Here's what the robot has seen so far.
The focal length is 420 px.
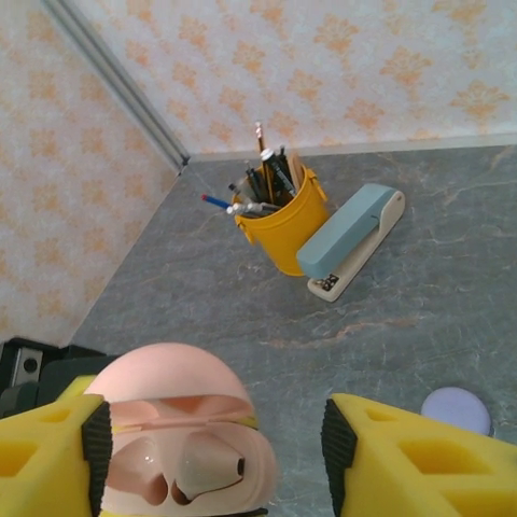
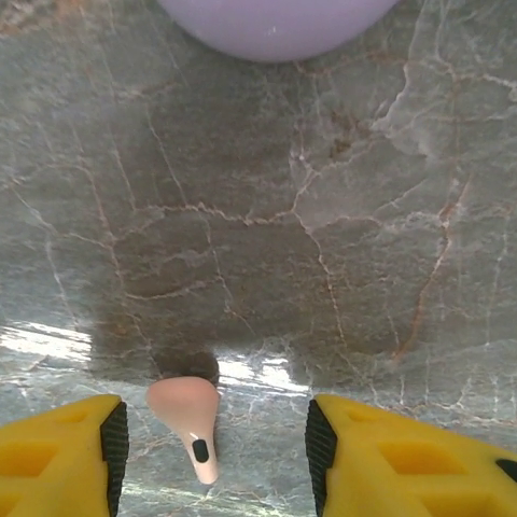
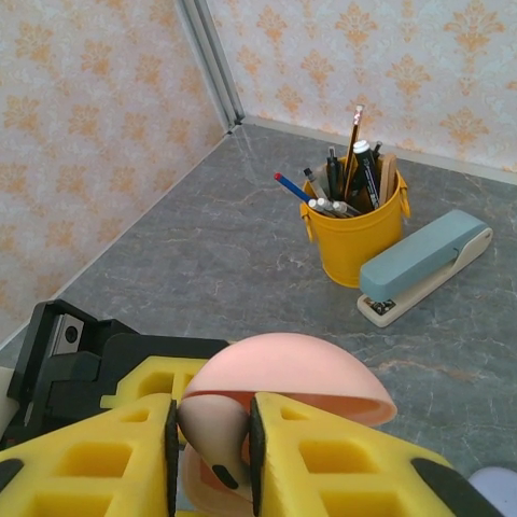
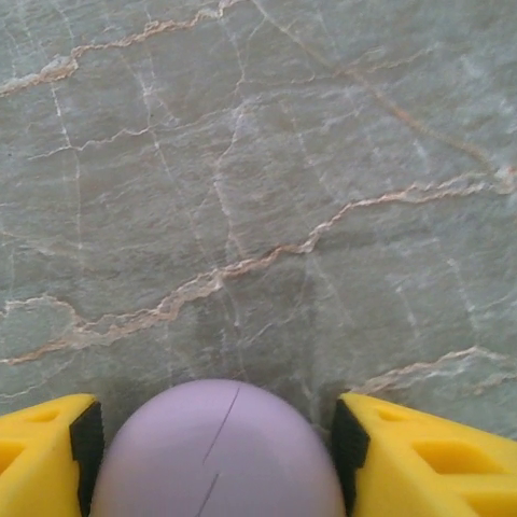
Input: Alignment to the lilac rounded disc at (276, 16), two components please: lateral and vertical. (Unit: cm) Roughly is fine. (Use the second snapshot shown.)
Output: Right by 1 cm, up by 8 cm
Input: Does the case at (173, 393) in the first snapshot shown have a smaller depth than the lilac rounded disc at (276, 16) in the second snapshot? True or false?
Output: False
